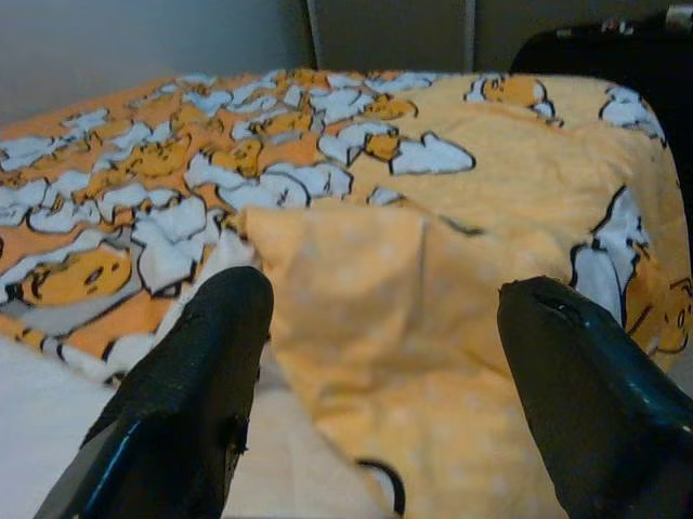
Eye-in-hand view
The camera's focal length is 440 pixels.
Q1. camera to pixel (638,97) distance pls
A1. 28.8 in.

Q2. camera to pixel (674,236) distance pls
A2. 27.5 in.

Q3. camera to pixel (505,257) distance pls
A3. 11.3 in.

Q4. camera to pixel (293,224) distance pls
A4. 10.8 in.

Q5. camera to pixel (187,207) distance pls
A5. 22.3 in.

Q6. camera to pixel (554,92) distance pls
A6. 29.7 in.

